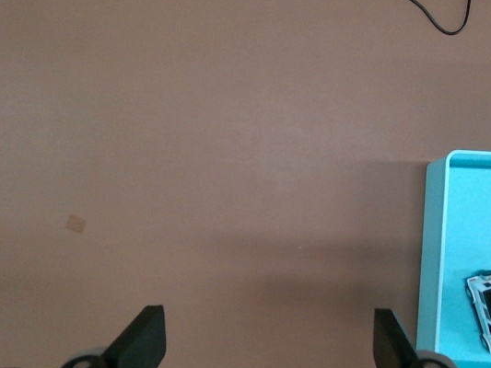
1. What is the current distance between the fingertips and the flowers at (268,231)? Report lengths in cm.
not in this picture
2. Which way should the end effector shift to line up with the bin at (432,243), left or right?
right
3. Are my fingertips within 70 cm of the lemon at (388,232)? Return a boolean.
not in frame
